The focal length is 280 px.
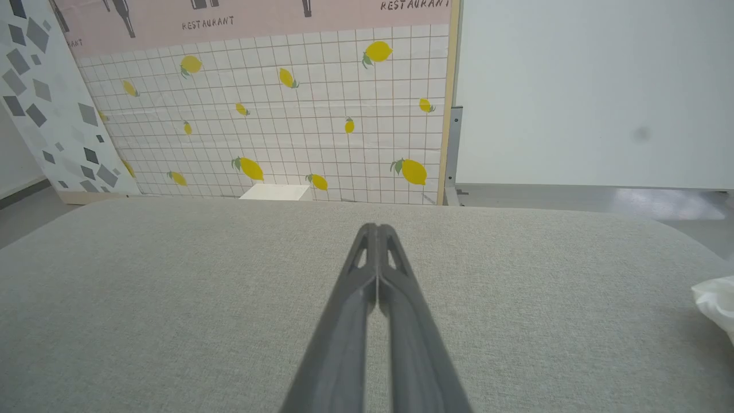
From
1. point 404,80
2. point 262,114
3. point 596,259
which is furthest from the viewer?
point 262,114

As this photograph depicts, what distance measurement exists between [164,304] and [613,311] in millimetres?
431

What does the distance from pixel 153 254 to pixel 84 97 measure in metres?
1.06

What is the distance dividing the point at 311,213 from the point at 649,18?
103.3 cm

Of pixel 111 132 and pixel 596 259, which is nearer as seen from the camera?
pixel 596 259

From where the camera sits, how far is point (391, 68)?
0.75 m

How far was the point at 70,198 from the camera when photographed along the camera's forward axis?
1.26 metres

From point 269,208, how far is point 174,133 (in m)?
0.79

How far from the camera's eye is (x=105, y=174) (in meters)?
1.14

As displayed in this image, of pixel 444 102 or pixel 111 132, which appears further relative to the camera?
pixel 111 132

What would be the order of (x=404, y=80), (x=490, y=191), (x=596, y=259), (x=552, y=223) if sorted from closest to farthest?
(x=596, y=259) → (x=552, y=223) → (x=404, y=80) → (x=490, y=191)

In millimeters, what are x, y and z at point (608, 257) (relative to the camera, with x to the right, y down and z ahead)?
(272, 59, 310)

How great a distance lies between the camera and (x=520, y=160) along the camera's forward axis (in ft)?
3.17

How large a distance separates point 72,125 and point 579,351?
63.03 inches

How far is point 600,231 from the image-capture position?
0.36 meters

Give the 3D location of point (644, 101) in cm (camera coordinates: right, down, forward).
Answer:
(83.2, -31.2, 80.9)

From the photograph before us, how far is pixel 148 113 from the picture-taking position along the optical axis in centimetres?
95.8

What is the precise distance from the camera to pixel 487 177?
101.6 cm

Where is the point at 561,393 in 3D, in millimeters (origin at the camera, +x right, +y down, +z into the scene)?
(139, 135, 195)

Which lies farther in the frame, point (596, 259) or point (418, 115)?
point (418, 115)

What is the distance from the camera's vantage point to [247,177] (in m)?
1.02

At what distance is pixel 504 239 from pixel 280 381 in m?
0.29

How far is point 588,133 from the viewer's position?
0.88 m
